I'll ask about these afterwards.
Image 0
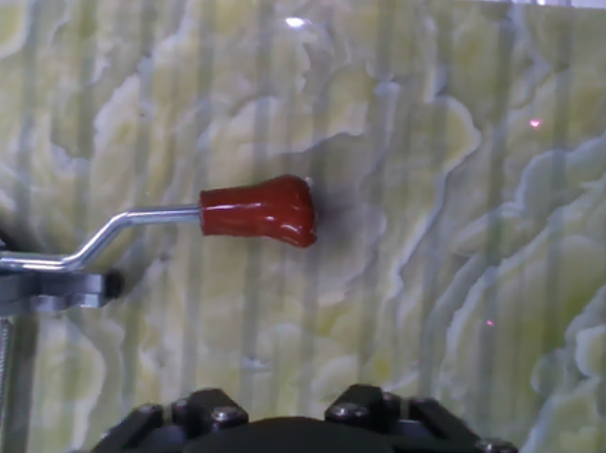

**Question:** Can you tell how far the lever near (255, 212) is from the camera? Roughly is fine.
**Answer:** 386 mm, roughly.

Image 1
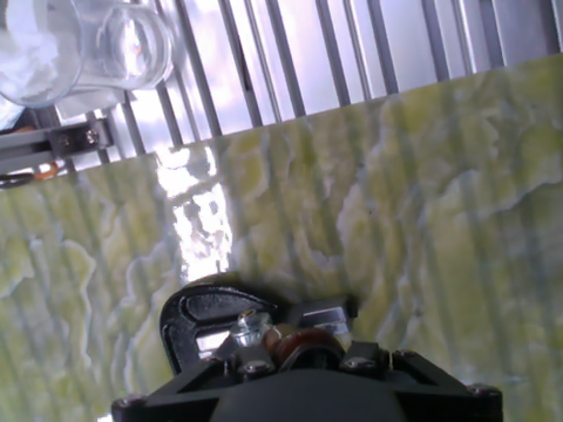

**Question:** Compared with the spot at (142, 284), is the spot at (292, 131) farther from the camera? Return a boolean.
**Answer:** false

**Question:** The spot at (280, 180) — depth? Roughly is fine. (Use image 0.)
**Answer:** That's 400 mm.

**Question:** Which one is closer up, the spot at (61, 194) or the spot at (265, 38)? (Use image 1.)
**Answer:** Going with the spot at (265, 38).

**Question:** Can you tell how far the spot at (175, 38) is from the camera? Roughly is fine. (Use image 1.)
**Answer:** Roughly 469 mm.

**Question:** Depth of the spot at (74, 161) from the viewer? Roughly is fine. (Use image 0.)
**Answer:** Estimated at 427 mm.

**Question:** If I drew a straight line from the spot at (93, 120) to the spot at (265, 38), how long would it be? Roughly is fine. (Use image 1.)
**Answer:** Approximately 185 mm.

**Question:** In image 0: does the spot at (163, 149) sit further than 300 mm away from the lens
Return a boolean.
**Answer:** true

